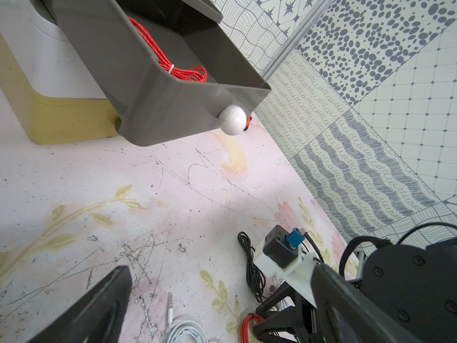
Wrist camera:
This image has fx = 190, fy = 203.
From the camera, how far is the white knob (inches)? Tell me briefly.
About 7.3 inches.
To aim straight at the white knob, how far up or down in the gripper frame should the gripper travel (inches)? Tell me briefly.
You need 1.7 inches up.
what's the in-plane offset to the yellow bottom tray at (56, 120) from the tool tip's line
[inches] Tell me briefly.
That's 7.5 inches to the left and 1.3 inches up.
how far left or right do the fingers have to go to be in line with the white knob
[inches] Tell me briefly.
From here, 0.4 inches to the right.
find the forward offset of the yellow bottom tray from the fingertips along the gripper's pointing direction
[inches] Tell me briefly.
It's 6.2 inches.
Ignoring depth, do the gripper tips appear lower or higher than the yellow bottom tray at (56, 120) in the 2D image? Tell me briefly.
In the 2D image, the gripper tips appear lower than the yellow bottom tray at (56, 120).
